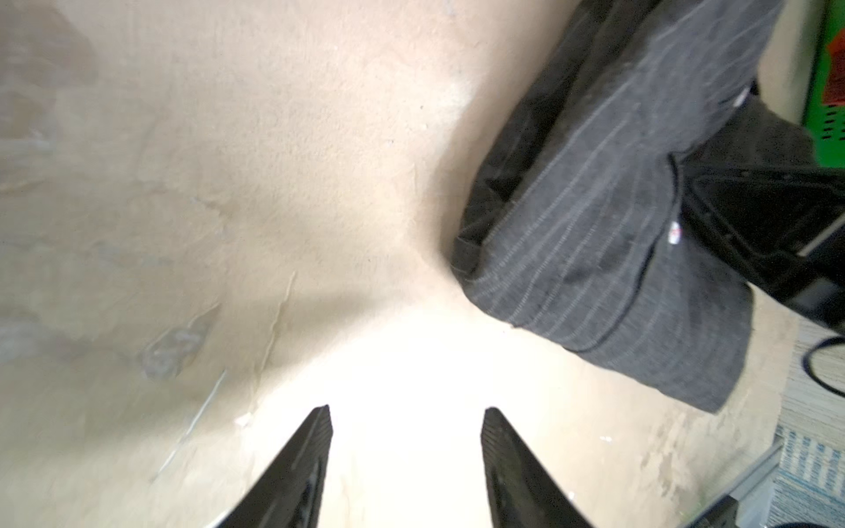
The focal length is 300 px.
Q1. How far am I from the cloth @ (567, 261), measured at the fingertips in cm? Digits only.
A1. 9.7

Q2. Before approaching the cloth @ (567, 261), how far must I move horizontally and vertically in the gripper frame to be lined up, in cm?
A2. 7.5 right and 2.6 up

